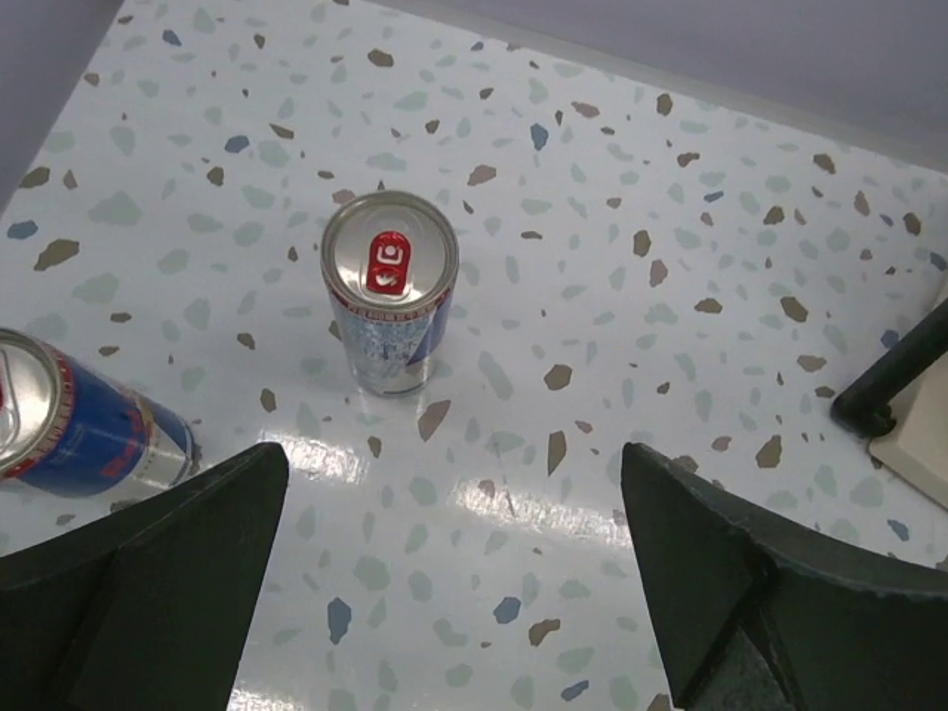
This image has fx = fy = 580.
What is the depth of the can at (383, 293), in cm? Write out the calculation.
Physical size ≈ 4.5 cm
Edges: (329, 293), (452, 293)
Apparent size = 452 - 329 = 123 px
Distance = focal length * physical size / apparent size = 580 * 4.5 / 123 = 21.2 cm
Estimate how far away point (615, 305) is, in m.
0.37
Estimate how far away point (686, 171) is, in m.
0.41
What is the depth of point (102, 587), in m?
0.08
